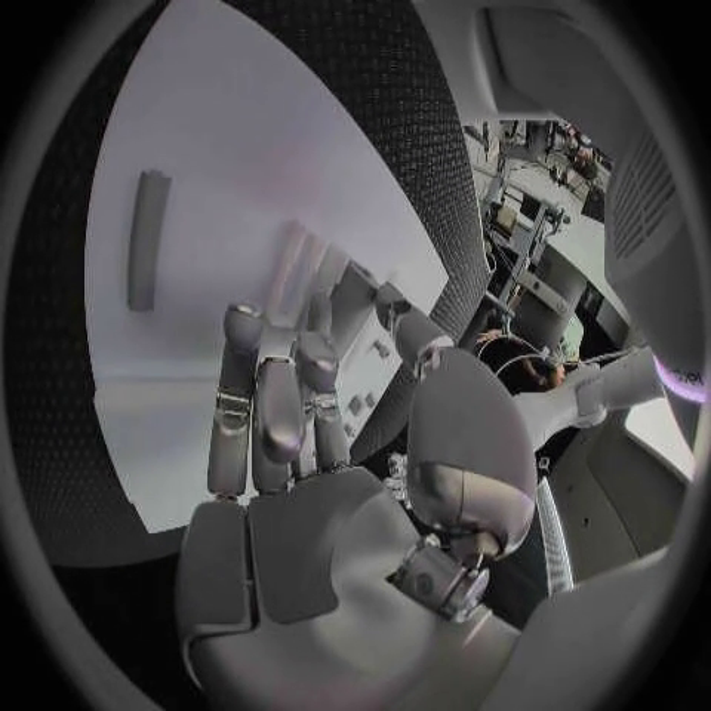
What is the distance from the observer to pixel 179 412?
0.372 feet

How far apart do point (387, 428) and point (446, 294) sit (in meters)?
0.372

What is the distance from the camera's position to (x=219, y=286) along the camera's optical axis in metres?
0.098

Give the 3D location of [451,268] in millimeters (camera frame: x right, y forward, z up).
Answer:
(169, 297, 114)

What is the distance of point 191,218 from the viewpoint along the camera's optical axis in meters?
0.070

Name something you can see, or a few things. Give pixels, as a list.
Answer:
- board [224,134]
- bar [142,242]

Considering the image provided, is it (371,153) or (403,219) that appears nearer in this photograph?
(371,153)

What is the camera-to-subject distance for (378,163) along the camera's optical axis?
0.119 m

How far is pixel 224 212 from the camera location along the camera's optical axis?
0.261ft

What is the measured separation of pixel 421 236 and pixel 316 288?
5.26 inches

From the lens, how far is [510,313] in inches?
36.93

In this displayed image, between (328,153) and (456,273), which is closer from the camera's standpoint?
(328,153)

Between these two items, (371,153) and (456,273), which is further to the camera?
(456,273)

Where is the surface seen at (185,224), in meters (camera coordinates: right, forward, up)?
(-0.081, 0.069, 0.051)

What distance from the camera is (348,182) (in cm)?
11.5

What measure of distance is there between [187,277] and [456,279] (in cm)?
39.6

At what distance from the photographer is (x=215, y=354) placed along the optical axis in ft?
0.383

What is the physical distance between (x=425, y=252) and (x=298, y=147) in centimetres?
17.8
